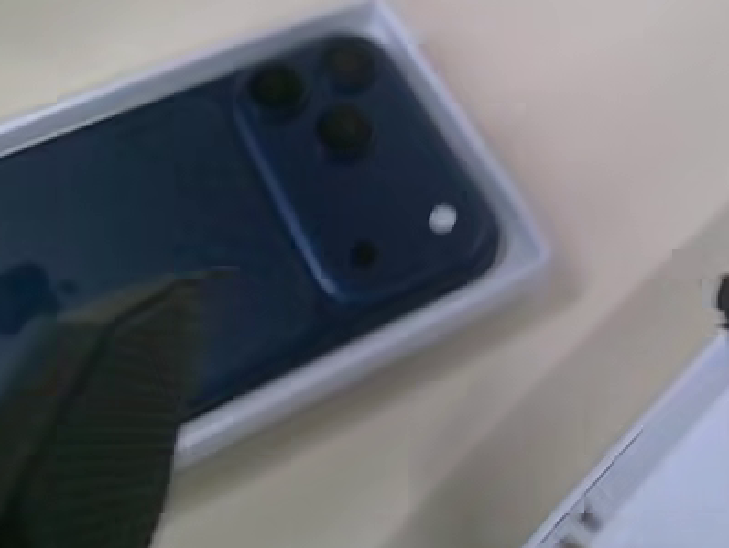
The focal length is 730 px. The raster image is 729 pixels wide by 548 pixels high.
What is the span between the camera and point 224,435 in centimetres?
16.3

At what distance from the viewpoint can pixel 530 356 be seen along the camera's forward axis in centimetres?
17.3

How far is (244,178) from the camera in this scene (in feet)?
0.57

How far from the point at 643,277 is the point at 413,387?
0.216ft

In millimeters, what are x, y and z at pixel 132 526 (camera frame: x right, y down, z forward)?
(-24, 26, 76)

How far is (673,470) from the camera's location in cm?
16.0

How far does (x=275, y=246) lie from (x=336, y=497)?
58mm

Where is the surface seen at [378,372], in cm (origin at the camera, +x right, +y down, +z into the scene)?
(0.3, 2.3, 17.2)

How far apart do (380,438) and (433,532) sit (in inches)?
0.91

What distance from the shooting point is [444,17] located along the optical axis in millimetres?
217

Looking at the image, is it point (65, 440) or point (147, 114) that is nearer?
point (65, 440)

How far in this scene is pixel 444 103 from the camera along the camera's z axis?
201 mm

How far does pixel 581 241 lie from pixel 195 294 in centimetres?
12.0

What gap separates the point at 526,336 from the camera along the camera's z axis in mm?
175

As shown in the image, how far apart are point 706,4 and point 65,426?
0.756ft

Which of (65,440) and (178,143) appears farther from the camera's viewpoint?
(178,143)

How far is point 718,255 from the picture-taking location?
18.3 centimetres

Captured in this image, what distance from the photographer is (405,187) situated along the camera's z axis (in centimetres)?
17.3

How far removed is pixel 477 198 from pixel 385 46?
2.04 inches

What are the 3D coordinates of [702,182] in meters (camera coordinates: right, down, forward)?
(0.093, -0.025, 0.194)
